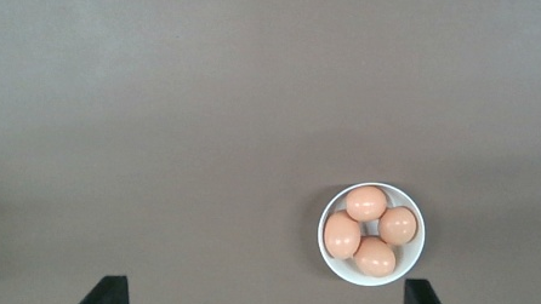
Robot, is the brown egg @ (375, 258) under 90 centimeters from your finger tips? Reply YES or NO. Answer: YES
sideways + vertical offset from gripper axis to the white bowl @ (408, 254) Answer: 13.7 centimeters right; 14.0 centimeters down
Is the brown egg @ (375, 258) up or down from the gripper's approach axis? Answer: down
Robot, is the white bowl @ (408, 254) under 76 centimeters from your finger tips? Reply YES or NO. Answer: YES
